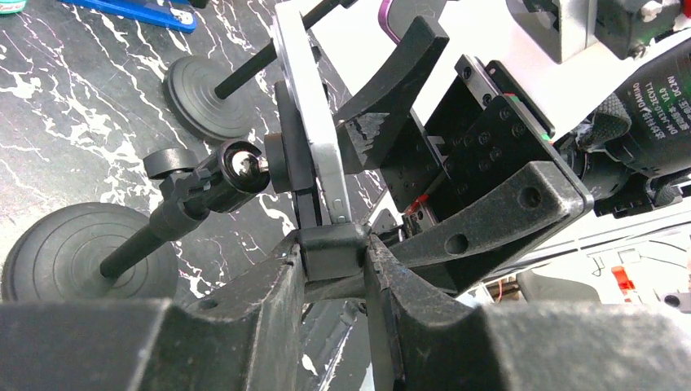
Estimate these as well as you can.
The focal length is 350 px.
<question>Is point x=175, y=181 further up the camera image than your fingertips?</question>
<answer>yes</answer>
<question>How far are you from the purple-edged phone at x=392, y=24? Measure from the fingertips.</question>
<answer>0.190 meters</answer>
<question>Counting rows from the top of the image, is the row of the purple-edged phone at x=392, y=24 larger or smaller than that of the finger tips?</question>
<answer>smaller</answer>
